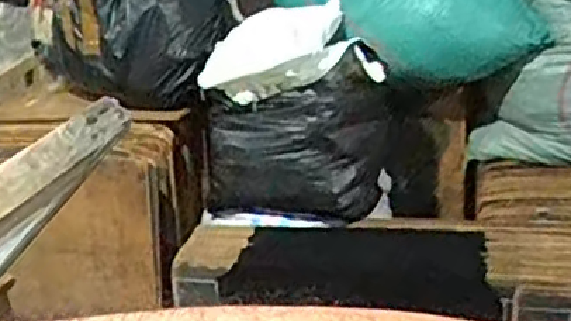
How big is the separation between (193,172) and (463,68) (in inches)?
29.11

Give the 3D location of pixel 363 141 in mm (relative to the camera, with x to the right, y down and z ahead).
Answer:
(184, -45, 1900)

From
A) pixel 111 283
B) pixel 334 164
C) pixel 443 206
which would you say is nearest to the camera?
pixel 334 164

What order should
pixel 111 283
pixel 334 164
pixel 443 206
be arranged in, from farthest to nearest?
1. pixel 443 206
2. pixel 111 283
3. pixel 334 164

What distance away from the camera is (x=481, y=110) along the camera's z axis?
2074 millimetres

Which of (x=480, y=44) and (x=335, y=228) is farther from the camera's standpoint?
(x=480, y=44)

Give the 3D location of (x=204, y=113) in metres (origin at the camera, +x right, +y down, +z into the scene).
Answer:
(-0.194, -0.113, 1.915)

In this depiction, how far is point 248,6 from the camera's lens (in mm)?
2344

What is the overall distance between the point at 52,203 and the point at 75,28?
59.42 inches

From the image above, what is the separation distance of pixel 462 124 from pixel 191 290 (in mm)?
854

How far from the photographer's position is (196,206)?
6.548ft

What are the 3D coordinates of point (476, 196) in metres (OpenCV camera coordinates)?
(0.462, 0.087, 1.964)

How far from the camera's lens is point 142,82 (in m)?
2.04

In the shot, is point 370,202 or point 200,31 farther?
point 200,31

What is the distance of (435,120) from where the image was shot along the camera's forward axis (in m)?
2.15

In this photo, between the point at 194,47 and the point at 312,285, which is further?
the point at 194,47

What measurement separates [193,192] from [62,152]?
142.2 centimetres

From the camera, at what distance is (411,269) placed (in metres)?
1.79

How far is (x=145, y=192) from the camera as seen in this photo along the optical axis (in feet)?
6.01

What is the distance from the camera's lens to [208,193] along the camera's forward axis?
1.98 meters

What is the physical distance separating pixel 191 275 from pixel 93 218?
1.136ft

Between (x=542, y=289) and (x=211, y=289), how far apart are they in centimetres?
66.9

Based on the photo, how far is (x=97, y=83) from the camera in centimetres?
212.5
